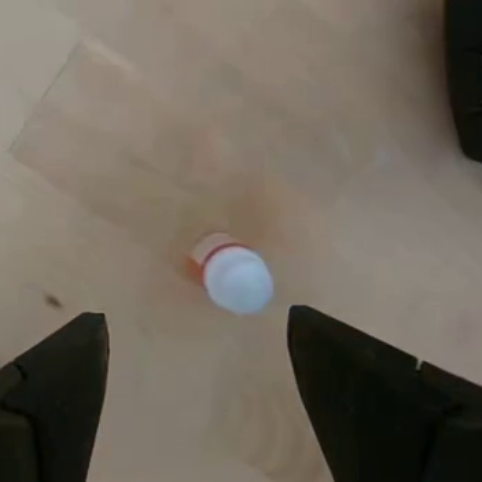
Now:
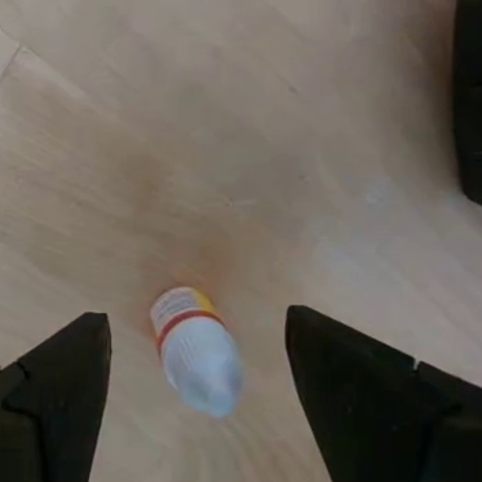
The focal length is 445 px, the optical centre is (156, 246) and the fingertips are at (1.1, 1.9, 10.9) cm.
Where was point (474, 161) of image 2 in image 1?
[467, 120]
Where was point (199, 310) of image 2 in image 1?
[232, 243]
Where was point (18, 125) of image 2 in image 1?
[82, 99]
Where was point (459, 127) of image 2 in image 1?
[453, 93]
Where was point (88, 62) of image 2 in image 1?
[140, 48]
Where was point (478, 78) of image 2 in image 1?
[465, 46]
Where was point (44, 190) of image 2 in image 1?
[103, 150]
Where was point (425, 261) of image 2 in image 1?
[431, 216]
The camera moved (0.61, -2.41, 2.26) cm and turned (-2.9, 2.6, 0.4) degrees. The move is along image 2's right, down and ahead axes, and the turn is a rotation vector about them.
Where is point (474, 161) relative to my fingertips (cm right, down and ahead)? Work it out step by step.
Match in image 1: (467, 120)
Lens distortion: small
Corrected for the turn = (467, 120) rotated by (2.9, -2.6, -0.4) degrees = (441, 97)
Disparity in y = 97 - 161 = -64 px
Pixels from centre = 97 - 246 = -149 px
Depth = (focal length * move down - pixels from centre * move ahead) / disparity = (445 * (-2.41) - (-149) * 2.26) / (-64) = (-1072.45 - (-336.74)) / (-64) = -735.71 / (-64) = 11.5 cm
Right of the camera = (x - centre x) * depth / focal length = (474 - 156) * 11.5 / 445 = 8.2 cm
Down from the camera = (y - centre y) * depth / focal length = (161 - 246) * 11.5 / 445 = -2.2 cm
From the fingertips = (right, down, depth) - fingertips = (8.2, -2.2, 11.5) - (1.1, 1.9, 10.9) = (7.1, -4.1, 0.6) cm
If I closed now, would that point be between the fingertips? no
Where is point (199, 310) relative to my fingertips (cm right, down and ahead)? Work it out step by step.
Match in image 1: (232, 243)
Lens distortion: small
Corrected for the turn = (232, 243) rotated by (2.9, -2.6, -0.4) degrees = (211, 220)
Disparity in y = 220 - 310 = -90 px
Pixels from centre = 220 - 246 = -26 px
Depth = (focal length * move down - pixels from centre * move ahead) / disparity = (445 * (-2.41) - (-26) * 2.26) / (-90) = (-1072.45 - (-58.76)) / (-90) = -1013.69 / (-90) = 11.3 cm
Right of the camera = (x - centre x) * depth / focal length = (199 - 156) * 11.3 / 445 = 1.1 cm
Down from the camera = (y - centre y) * depth / focal length = (310 - 246) * 11.3 / 445 = 1.6 cm
From the fingertips = (right, down, depth) - fingertips = (1.1, 1.6, 11.3) - (1.1, 1.9, 10.9) = (0.0, -0.3, 0.4) cm
If I closed now, would that point be between the fingertips? yes
